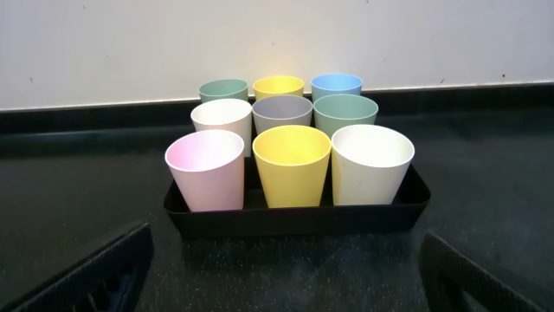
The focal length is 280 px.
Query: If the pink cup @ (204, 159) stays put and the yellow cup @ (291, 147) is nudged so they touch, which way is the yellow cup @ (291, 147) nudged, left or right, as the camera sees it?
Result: Left.
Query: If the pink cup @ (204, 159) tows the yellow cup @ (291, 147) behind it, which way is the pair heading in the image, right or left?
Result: Left.
